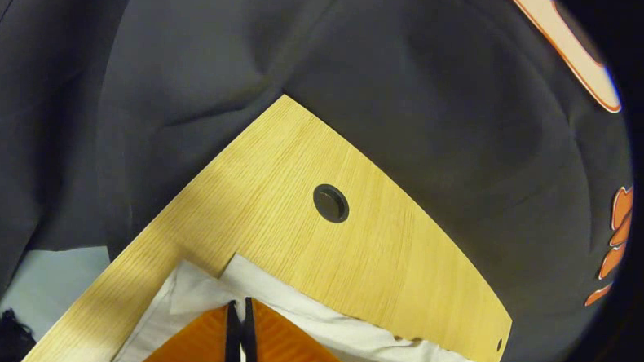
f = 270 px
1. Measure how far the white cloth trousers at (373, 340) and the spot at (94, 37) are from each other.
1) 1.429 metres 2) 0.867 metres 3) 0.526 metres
3
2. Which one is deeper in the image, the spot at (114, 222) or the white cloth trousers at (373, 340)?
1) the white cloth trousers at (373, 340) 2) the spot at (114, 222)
2
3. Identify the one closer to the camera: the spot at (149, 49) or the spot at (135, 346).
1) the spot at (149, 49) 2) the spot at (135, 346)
2
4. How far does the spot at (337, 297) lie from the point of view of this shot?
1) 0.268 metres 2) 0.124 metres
1
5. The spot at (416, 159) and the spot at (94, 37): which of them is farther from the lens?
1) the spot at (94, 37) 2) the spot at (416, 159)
2
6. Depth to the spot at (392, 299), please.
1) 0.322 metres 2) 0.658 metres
1
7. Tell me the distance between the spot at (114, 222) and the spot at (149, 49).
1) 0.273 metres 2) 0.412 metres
2
